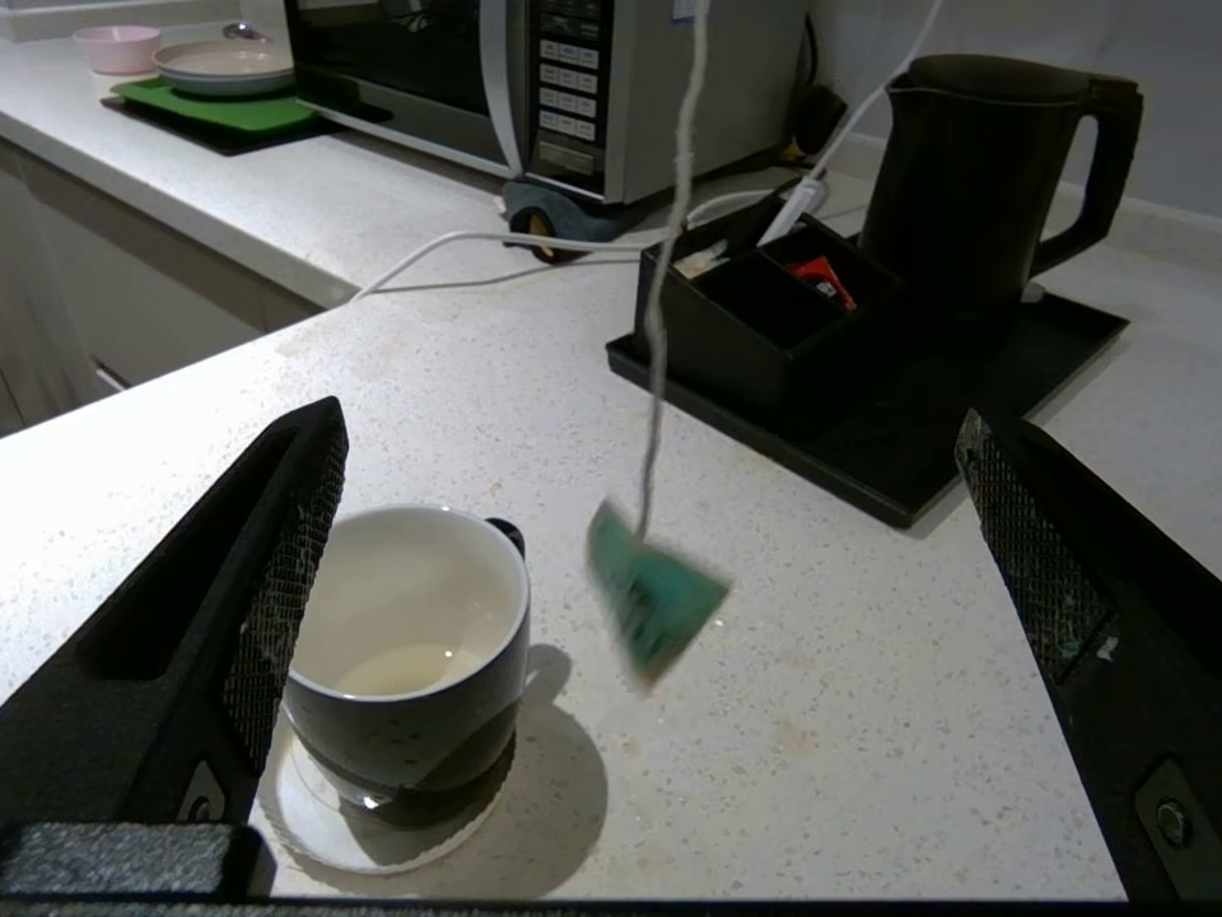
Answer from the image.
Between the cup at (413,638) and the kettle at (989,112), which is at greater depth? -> kettle
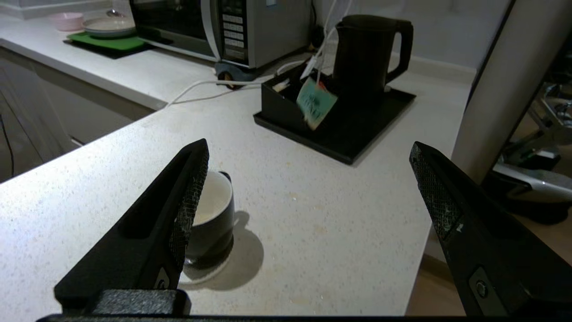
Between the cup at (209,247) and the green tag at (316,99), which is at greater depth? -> green tag
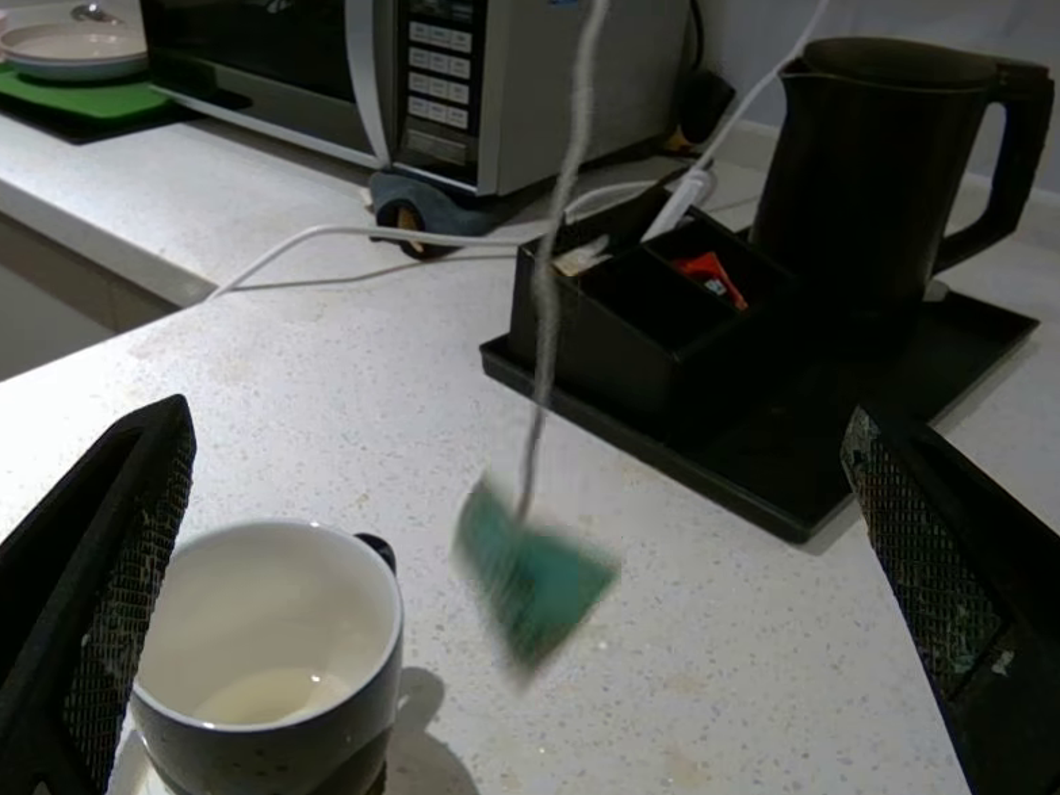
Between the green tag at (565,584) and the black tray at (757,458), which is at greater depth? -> black tray
